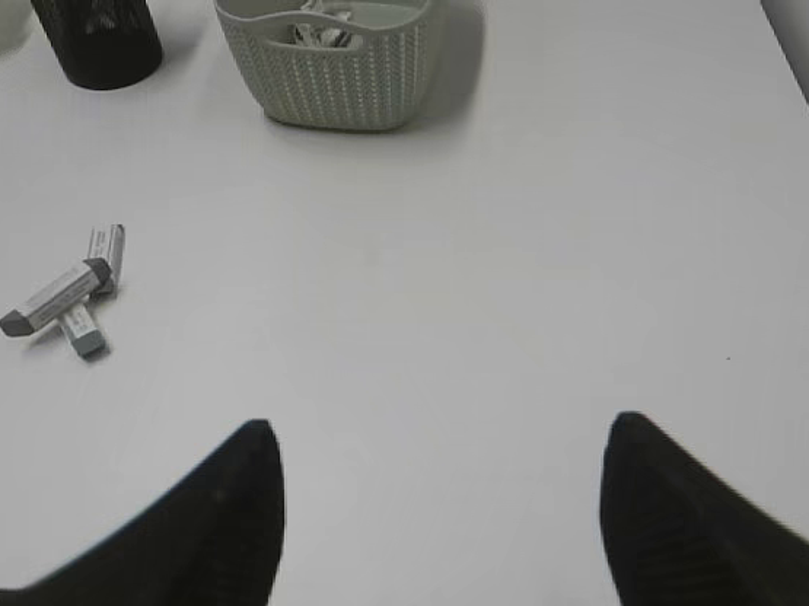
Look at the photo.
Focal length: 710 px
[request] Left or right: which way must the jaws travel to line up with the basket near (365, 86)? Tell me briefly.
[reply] The basket near (365, 86)? left.
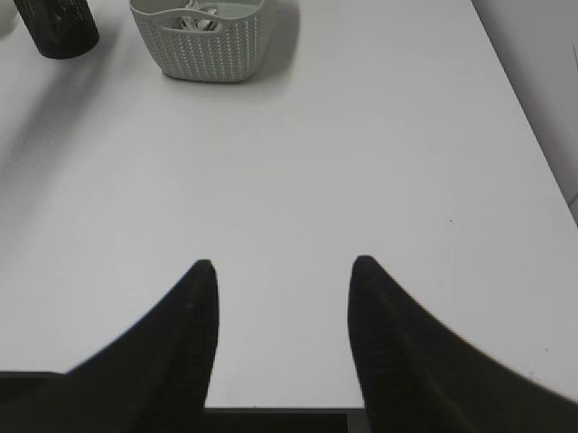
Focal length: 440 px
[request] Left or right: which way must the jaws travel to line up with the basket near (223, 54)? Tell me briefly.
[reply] The basket near (223, 54)? left.
